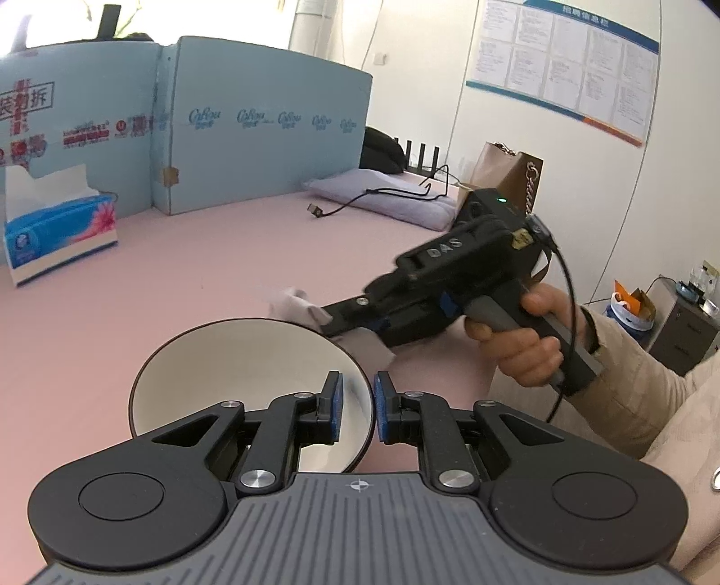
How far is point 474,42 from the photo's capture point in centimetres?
154.2

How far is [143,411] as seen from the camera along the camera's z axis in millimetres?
122

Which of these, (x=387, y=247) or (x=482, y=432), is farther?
(x=387, y=247)

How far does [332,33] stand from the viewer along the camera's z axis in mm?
1656

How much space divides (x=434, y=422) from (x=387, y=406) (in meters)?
0.022

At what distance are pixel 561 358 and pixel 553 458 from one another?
18.2 cm

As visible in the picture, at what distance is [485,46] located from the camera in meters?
1.529

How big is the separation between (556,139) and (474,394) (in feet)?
6.675

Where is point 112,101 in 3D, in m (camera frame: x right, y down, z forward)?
(-0.358, -0.292, 0.322)

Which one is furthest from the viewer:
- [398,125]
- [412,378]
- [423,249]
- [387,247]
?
[398,125]

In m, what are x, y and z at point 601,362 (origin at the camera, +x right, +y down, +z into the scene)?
(0.209, 0.051, 0.232)

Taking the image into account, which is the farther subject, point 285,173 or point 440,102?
point 440,102

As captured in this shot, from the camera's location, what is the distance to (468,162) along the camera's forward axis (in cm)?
190.0

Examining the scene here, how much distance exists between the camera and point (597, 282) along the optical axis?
1.782m

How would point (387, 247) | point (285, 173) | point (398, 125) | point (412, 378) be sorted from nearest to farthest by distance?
point (412, 378), point (387, 247), point (285, 173), point (398, 125)

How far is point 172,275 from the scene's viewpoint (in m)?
0.314

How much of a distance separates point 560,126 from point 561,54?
495 millimetres

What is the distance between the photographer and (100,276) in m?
0.286

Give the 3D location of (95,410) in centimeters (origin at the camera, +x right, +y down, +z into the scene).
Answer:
(-17.1, 7.0, 16.0)

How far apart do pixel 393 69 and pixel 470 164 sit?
842 millimetres

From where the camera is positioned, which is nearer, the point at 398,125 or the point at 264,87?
the point at 264,87

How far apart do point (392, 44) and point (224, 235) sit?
2169 mm

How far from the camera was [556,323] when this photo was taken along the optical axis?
0.746 ft
